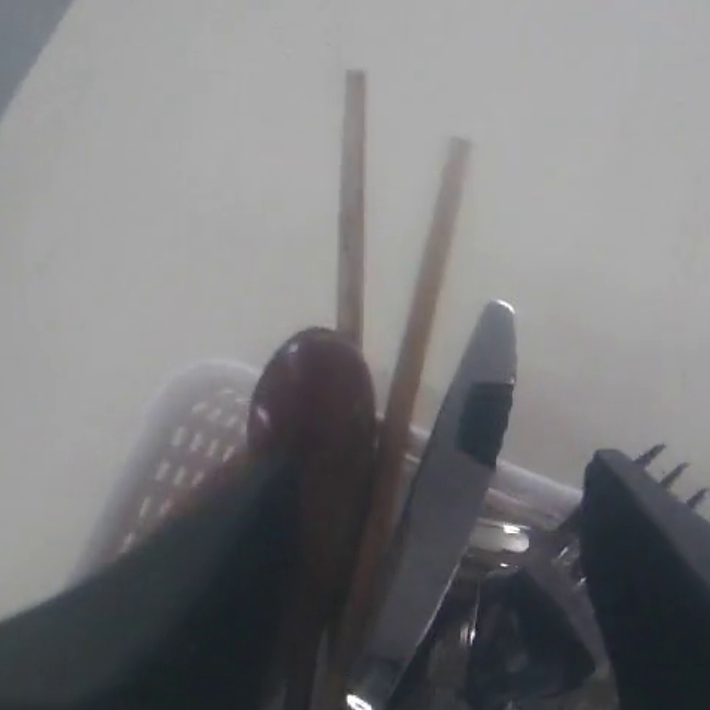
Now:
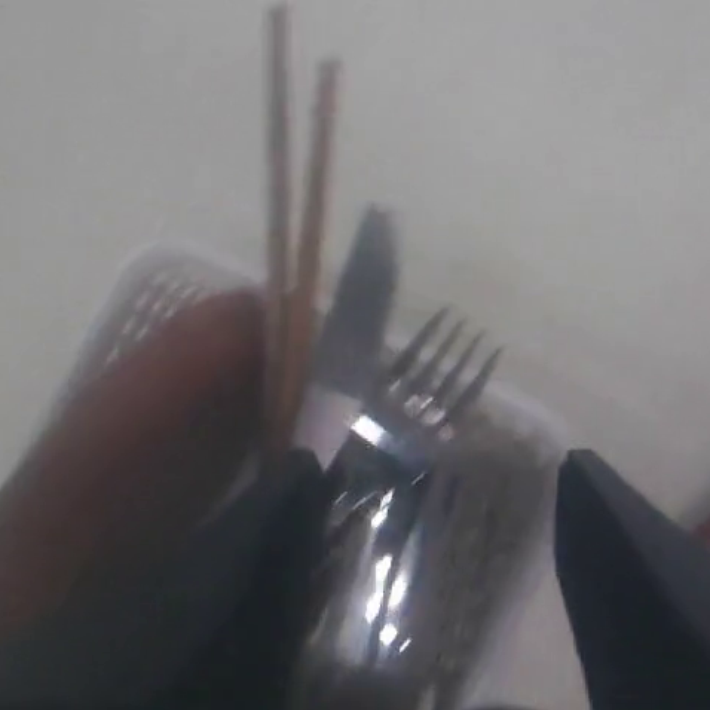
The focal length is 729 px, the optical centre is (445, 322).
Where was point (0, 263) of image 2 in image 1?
[64, 411]
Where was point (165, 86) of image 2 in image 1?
[221, 211]
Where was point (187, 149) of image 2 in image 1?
[246, 269]
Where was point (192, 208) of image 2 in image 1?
[254, 329]
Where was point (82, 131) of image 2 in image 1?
[142, 266]
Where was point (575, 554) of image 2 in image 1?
on the gripper
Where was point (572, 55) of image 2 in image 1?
[641, 116]
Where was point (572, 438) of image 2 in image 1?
out of view
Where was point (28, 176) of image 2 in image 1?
[91, 318]
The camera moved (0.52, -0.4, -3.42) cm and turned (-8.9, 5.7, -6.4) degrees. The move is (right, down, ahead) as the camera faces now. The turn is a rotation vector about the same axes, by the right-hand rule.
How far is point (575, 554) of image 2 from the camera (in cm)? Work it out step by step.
Same point in image 1: it moves with the camera, so can't triangulate
Depth by eye ≈ 10.9 cm
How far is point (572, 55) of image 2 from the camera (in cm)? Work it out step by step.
Same point in image 1: (641, 116)
Lens distortion: small
Without the rotation = (641, 116) rotated by (8.9, -5.7, 6.4) degrees = (602, 14)
Parallax in y = 14 − 55 = -41 px
Pixels from centre = 14 − 322 = -308 px
Depth = (focal length × move down − pixels from centre × move ahead) / parallax = (729 × (-0.4) − (-308) × (-3.42)) / (-41) = (-291.6 − 1053.36) / (-41) = -1344.96 / (-41) = 32.8 cm
